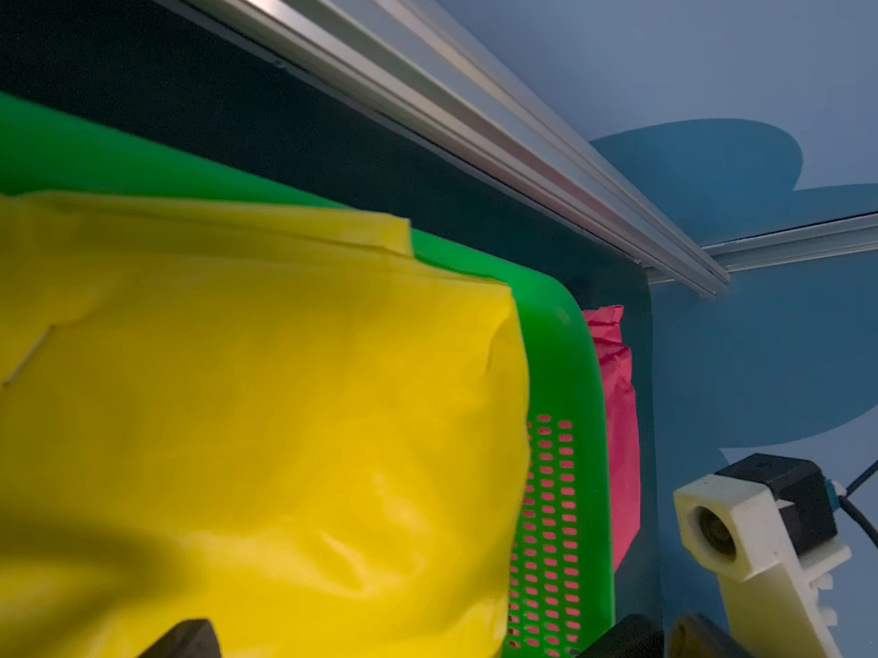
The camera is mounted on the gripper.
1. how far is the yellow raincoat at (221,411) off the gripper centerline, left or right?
57 millimeters left
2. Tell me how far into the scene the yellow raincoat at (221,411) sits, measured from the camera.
~117 millimeters
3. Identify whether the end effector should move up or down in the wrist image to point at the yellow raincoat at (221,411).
up
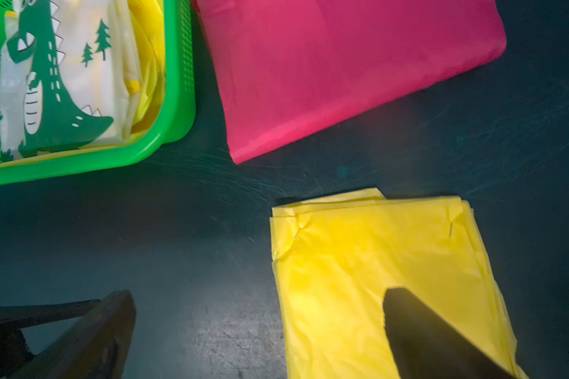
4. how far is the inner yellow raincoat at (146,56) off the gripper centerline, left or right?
133 millimeters left
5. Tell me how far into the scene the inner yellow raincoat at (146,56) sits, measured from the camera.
~332 millimeters
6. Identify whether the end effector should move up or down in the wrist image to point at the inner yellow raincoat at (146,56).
up
